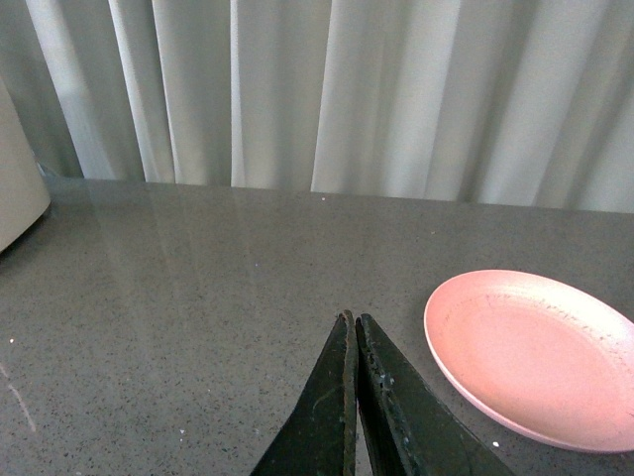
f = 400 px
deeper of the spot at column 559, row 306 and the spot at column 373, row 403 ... The spot at column 559, row 306
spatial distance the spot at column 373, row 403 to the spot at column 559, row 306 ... 46.6 cm
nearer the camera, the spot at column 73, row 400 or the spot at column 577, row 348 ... The spot at column 73, row 400
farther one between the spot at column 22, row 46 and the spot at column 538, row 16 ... The spot at column 22, row 46
